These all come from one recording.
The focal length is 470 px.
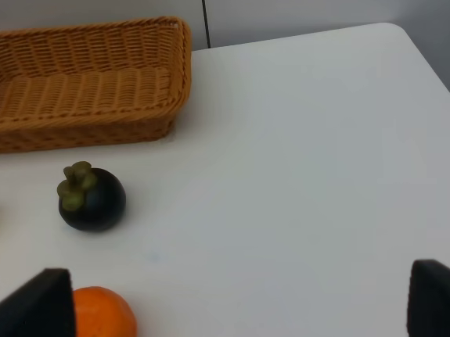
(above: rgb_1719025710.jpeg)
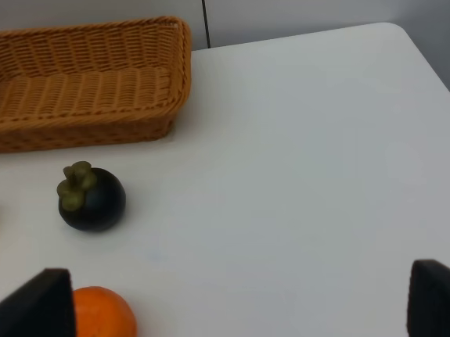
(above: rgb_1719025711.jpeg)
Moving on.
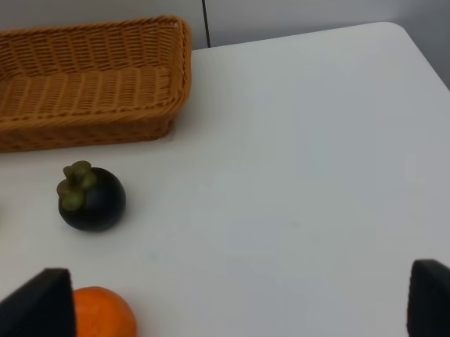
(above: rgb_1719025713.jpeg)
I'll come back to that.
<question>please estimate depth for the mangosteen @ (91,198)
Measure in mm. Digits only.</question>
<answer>442</answer>
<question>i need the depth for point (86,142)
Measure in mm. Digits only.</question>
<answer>558</answer>
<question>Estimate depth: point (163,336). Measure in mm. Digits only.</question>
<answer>396</answer>
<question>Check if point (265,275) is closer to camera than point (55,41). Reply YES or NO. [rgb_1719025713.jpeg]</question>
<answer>YES</answer>
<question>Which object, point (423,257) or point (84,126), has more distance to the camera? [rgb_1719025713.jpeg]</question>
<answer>point (84,126)</answer>
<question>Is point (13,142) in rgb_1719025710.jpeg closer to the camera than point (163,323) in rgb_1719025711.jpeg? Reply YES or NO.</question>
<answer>NO</answer>
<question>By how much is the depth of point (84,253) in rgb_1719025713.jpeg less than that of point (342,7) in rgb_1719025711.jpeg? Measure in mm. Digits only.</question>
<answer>243</answer>
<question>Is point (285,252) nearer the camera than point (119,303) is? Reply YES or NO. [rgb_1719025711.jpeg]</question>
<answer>NO</answer>
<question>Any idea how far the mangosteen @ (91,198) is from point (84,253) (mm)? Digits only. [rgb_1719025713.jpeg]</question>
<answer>59</answer>
